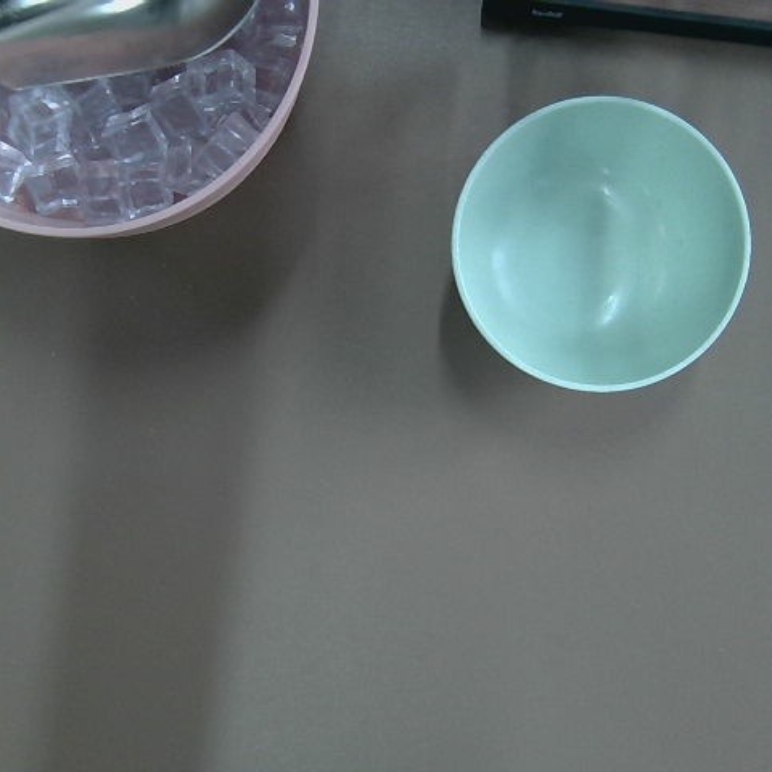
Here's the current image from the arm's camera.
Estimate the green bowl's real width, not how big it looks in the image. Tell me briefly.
It's about 5.3 in across.

